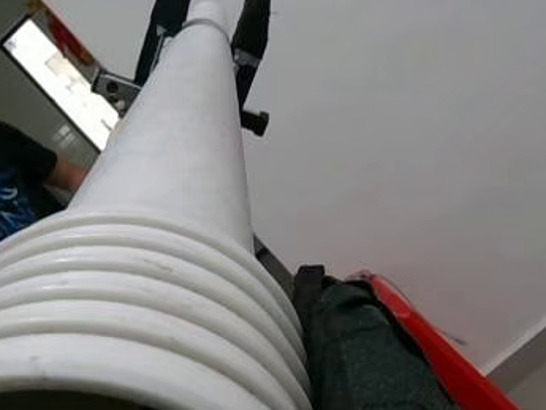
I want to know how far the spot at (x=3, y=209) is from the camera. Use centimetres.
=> 121.1 cm
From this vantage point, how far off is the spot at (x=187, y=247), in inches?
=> 2.9 in
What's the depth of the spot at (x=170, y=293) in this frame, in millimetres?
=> 65 mm
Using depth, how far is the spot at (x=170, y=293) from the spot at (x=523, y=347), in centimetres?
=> 135.6 cm
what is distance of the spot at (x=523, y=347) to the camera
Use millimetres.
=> 1295 mm
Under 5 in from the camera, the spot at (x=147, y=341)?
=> yes
